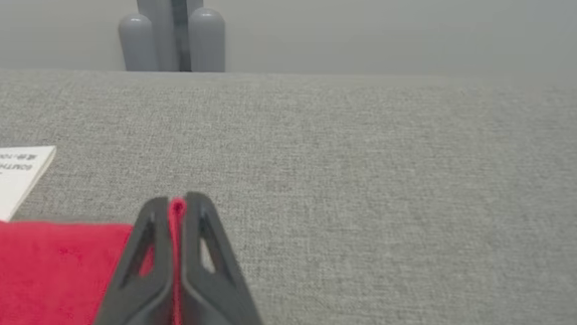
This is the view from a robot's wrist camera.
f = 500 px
In this image, the depth of the surface at x=139, y=127 is roughly 23.5 centimeters.
From the camera's viewpoint, the farther of the surface at x=428, y=288 and the surface at x=510, y=140 is the surface at x=510, y=140.
distance from the surface at x=510, y=140 to the surface at x=534, y=125 is roughly 1.9 centimeters
The distance separating the surface at x=382, y=141 and the surface at x=447, y=166 is roughly 2.8 centimeters.
The surface at x=534, y=125 lies at roughly 25.3 centimeters from the camera.
